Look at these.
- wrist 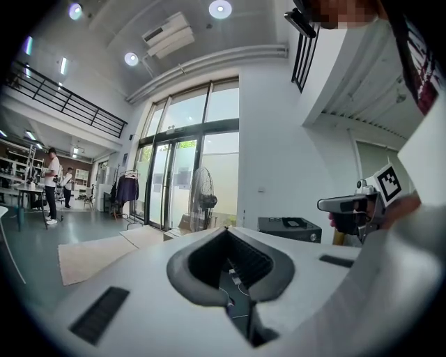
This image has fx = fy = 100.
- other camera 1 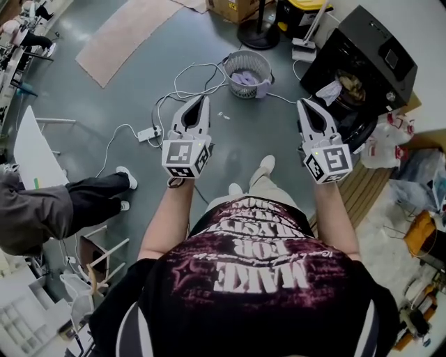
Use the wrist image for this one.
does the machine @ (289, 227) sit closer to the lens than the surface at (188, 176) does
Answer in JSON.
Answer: {"answer": true}
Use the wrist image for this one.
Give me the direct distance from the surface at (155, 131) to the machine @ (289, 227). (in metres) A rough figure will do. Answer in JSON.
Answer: {"answer_m": 3.9}
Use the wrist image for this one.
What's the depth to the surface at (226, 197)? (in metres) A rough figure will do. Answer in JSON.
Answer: {"answer_m": 2.0}
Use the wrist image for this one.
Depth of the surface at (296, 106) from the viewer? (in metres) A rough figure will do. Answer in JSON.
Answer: {"answer_m": 1.6}
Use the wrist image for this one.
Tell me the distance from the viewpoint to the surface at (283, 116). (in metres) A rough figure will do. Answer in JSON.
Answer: {"answer_m": 1.6}
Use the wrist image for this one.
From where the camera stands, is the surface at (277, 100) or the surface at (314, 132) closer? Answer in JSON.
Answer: {"answer": "surface at (314, 132)"}
